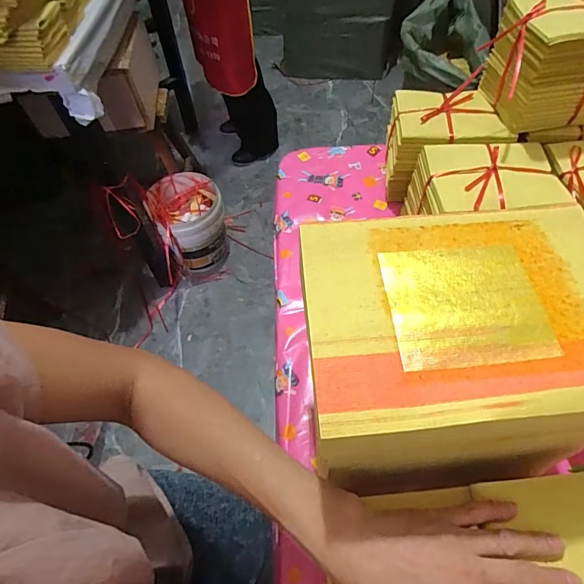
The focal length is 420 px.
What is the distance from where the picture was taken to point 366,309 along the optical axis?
0.292 m

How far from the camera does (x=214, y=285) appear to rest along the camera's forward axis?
148.9 cm

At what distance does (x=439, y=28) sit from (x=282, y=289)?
1396 millimetres

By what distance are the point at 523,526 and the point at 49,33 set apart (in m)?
1.043

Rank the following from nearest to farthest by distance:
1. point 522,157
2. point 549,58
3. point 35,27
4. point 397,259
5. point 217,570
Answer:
point 397,259, point 549,58, point 522,157, point 217,570, point 35,27

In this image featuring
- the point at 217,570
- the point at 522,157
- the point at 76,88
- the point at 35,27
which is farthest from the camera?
the point at 76,88

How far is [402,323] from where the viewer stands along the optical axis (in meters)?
0.287

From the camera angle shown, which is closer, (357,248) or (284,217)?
(357,248)

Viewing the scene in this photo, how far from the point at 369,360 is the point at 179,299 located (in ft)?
4.201

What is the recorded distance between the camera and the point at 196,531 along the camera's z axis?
59.6 cm

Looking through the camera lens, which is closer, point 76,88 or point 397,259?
point 397,259

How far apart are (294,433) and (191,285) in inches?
43.10

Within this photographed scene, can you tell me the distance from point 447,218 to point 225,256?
49.37 inches

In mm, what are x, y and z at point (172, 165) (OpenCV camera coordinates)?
(-493, -533, 1713)

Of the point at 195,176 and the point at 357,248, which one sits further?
the point at 195,176

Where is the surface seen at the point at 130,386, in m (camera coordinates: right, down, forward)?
(-0.134, 0.076, 0.365)

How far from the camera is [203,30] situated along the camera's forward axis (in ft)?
4.407

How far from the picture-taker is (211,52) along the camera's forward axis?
4.589 ft

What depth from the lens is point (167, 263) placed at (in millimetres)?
1406

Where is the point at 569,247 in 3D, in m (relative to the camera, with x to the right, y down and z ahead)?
(0.214, -0.035, 0.311)

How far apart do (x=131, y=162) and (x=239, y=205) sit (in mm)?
461

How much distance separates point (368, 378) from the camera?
26.9cm

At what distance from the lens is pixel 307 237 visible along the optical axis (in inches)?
12.50
